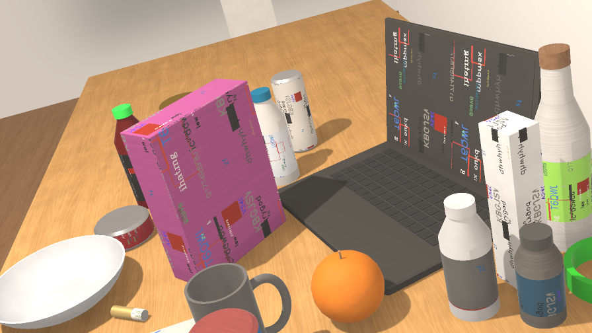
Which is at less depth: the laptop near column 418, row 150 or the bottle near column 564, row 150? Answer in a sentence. The bottle is in front.
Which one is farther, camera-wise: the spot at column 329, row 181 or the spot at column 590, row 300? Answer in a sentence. The spot at column 329, row 181 is the more distant one.
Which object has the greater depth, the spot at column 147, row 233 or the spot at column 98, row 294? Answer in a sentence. The spot at column 147, row 233 is the more distant one.
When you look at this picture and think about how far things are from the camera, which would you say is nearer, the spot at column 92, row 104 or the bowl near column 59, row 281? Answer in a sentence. The bowl near column 59, row 281 is in front.
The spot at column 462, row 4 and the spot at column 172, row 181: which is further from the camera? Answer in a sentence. My answer is the spot at column 462, row 4.
